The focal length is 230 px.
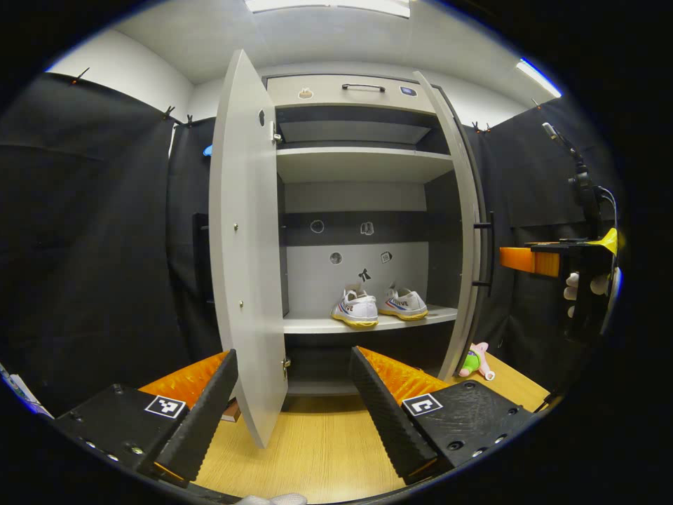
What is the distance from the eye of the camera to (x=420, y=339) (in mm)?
672

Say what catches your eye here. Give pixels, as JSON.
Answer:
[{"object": "small plush toy", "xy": [475, 361]}, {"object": "wooden floor", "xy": [328, 449]}, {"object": "dark handle", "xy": [362, 88]}]

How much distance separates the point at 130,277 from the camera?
54.9 centimetres

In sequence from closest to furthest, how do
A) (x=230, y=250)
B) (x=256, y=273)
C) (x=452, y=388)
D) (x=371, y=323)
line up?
(x=452, y=388)
(x=230, y=250)
(x=256, y=273)
(x=371, y=323)

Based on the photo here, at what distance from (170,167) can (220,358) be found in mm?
1090

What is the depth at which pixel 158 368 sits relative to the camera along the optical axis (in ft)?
1.915

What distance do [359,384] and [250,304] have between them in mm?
181

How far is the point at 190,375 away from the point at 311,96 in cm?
59.7

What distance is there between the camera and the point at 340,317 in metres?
0.503

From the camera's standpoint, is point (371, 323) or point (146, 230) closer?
point (371, 323)

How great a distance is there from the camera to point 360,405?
492 millimetres

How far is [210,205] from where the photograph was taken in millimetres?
178

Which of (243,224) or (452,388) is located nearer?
(452,388)

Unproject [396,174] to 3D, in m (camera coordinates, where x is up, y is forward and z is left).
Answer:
(0.262, 0.620, -0.187)

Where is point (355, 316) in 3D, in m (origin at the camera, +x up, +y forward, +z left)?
(-0.147, 0.439, -0.041)

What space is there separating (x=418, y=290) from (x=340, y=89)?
72.8 centimetres

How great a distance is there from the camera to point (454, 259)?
55.4cm

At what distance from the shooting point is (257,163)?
0.965 feet
